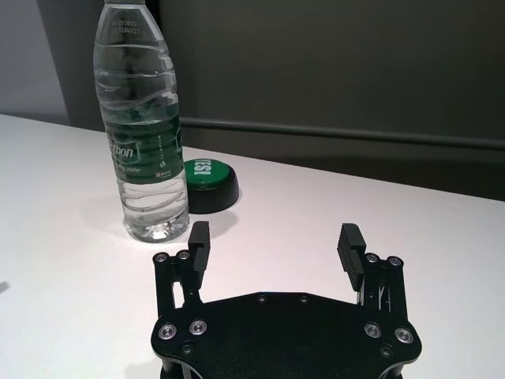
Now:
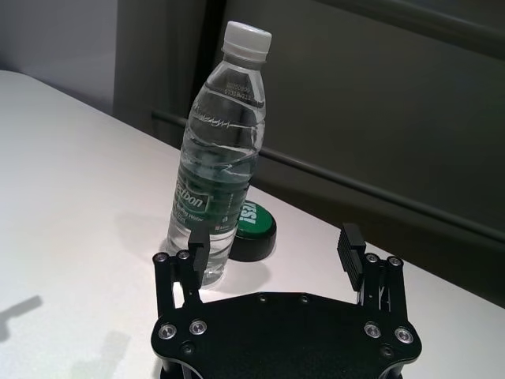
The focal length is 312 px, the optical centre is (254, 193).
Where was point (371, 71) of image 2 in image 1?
[313, 19]
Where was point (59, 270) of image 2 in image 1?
[24, 257]
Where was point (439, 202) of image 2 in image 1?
[417, 130]
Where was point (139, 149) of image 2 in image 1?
[98, 147]
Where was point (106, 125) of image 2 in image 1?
[63, 135]
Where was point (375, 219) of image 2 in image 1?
[361, 166]
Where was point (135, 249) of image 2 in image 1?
[99, 226]
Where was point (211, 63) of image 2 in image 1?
hidden
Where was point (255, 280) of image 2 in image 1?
[222, 227]
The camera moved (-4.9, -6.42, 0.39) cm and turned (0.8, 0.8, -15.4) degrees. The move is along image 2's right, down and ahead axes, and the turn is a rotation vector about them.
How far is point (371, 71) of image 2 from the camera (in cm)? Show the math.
Same point in image 1: (313, 19)
Lens distortion: small
Without the rotation = (313, 19) rotated by (-0.8, -0.8, 15.4) degrees = (351, 46)
Disparity in y = 46 - 71 = -25 px
Pixels from centre = 46 - 193 = -147 px
Depth = (focal length · move down - pixels from centre · move ahead) / disparity = (312 · (-6.42) - (-147) · 0.39) / (-25) = (-2003.04 - (-57.33)) / (-25) = -1945.71 / (-25) = 77.8 cm
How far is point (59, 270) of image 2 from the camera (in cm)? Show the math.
Same point in image 1: (24, 257)
Lens distortion: small
Without the rotation = (24, 257) rotated by (-0.8, -0.8, 15.4) degrees = (7, 197)
Disparity in y = 197 - 270 = -73 px
Pixels from centre = 197 - 193 = 4 px
Depth = (focal length · move down - pixels from centre · move ahead) / disparity = (312 · (-6.42) - 4 · 0.39) / (-73) = (-2003.04 - 1.56) / (-73) = -2004.6 / (-73) = 27.5 cm
